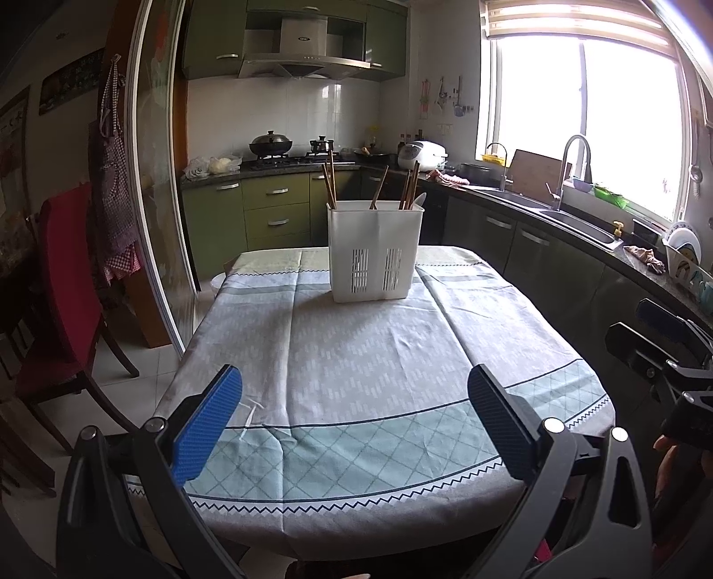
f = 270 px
the camera and the patterned tablecloth seen at (357, 356) less than 0.2 metres apart?
=> no
Please report the distance between the lens and pixel (264, 347). Give it in m. Roughly is fine.
=> Somewhere near 0.4 metres.
